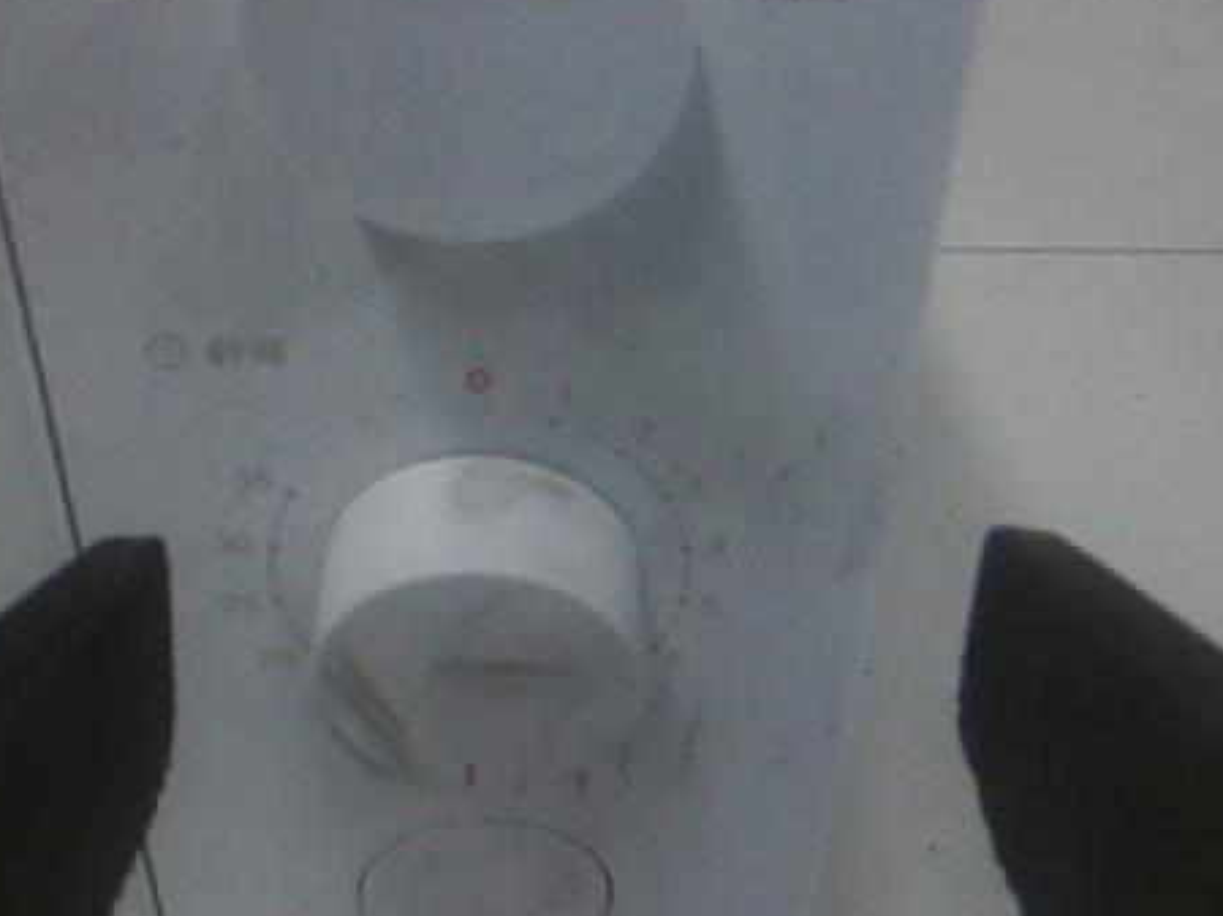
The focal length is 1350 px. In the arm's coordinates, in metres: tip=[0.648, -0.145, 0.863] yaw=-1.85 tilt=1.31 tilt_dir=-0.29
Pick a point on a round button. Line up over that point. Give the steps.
Round button: at (493, 903)
Spot straight below the gripper: below the picture
Offset right in the picture: about -0.006 m
Offset up in the picture: about 0.027 m
Picture right, in the arm's axes = (cos(yaw), sin(yaw)) = (cos(-1.85), sin(-1.85)) = (-0.276, -0.961)
Picture up, in the arm's axes = (-sin(yaw), cos(yaw)) = (0.961, -0.276)
Move = offset right * picture right + offset up * picture up = -0.006 * (-0.276, -0.961) + 0.027 * (0.961, -0.276) = (0.028, -0.002) m
New position = tip + move = (0.648, -0.145) + (0.028, -0.002) = (0.676, -0.147) m
Length of the move = sqrt(0.028^2 + (-0.002)^2) = 0.028 m
Lined up before moving (within 0.02 m)? 0.028 >= 0.02, so no
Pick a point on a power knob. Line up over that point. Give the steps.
Power knob: at (466, 4)
Spot straight below the gripper: below the picture
Offset right in the picture: about -0.011 m
Offset up in the picture: about 0.021 m
Picture right, in the arm's axes = (cos(yaw), sin(yaw)) = (cos(-1.85), sin(-1.85)) = (-0.276, -0.961)
Picture up, in the arm's axes = (-sin(yaw), cos(yaw)) = (0.961, -0.276)
Move = offset right * picture right + offset up * picture up = -0.011 * (-0.276, -0.961) + 0.021 * (0.961, -0.276) = (0.023, 0.005) m
New position = tip + move = (0.648, -0.145) + (0.023, 0.005) = (0.671, -0.140) m
Length of the move = sqrt(0.023^2 + 0.005^2) = 0.024 m
Lined up before moving (within 0.02 m)? 0.024 >= 0.02, so no
